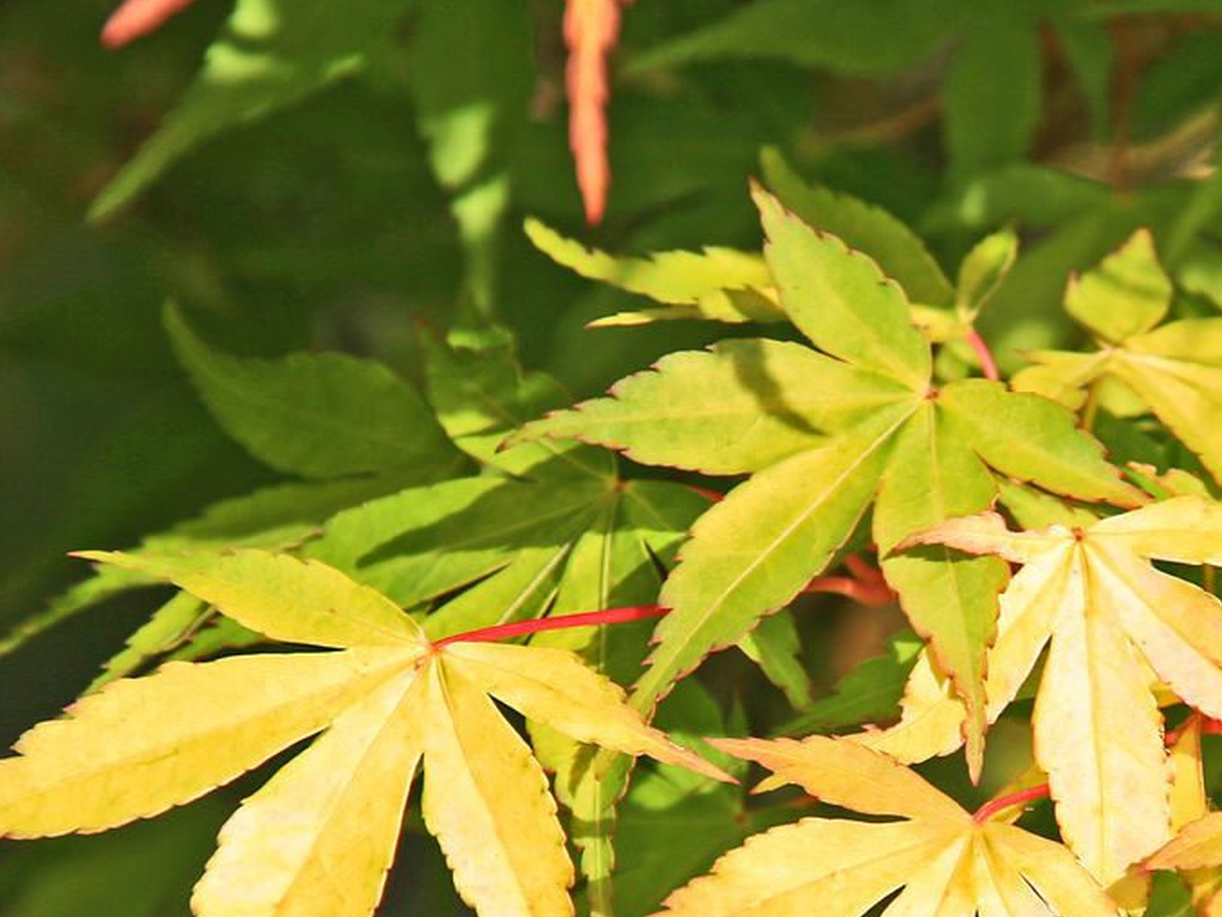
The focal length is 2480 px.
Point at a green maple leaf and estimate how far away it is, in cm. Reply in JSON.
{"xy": [831, 459], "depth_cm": 20.2}
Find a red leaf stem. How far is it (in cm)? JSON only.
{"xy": [556, 623], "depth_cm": 20.3}
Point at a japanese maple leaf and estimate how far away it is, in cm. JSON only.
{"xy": [305, 809], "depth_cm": 19.2}
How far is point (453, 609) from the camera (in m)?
0.208
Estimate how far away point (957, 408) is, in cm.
20.4
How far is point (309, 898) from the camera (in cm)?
18.9
